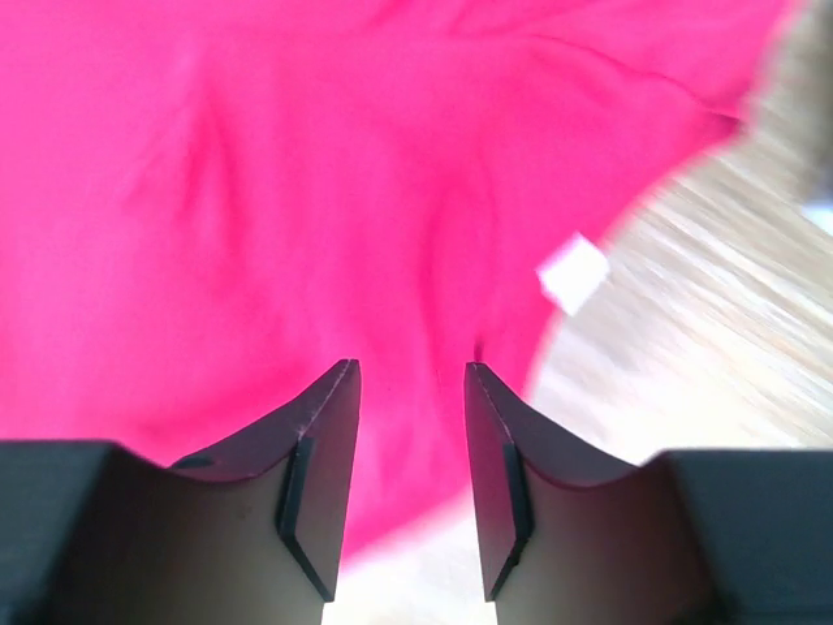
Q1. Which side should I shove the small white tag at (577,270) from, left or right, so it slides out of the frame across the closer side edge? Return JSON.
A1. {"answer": "left"}

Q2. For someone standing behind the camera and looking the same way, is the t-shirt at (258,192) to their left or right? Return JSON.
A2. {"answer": "left"}

